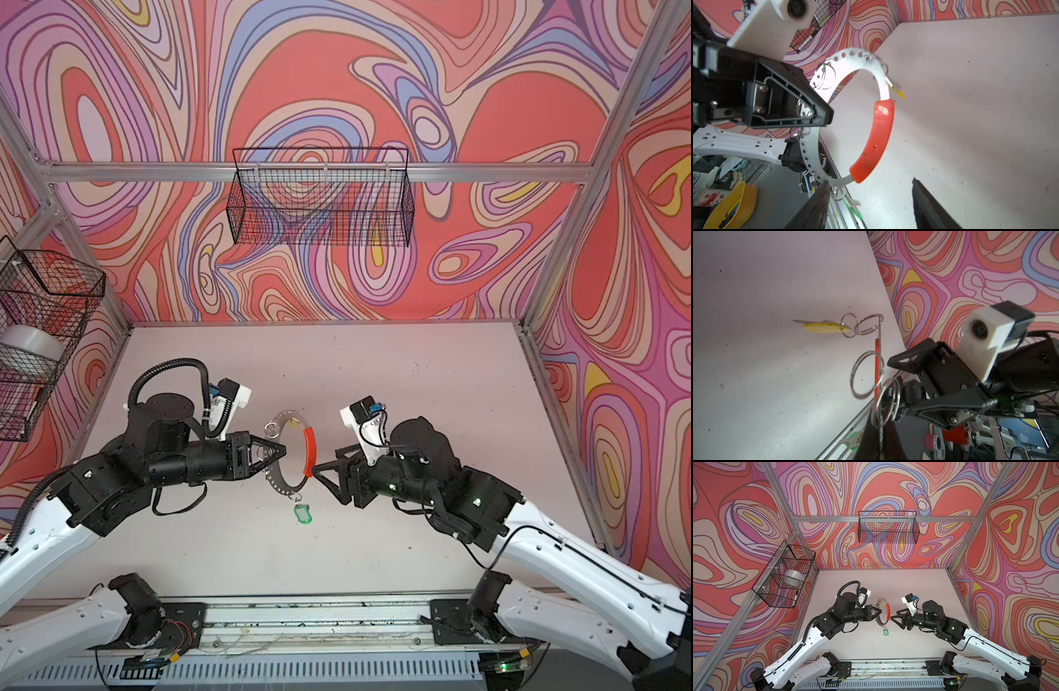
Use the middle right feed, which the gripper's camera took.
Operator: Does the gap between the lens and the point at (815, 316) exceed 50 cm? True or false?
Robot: False.
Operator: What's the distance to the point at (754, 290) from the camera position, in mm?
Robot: 276 mm.
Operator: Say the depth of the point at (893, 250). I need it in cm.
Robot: 69.8 cm.
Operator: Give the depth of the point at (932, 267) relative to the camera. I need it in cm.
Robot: 61.4 cm.
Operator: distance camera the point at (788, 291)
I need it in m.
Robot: 0.328 m.
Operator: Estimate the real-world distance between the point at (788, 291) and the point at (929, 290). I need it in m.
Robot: 0.596 m.
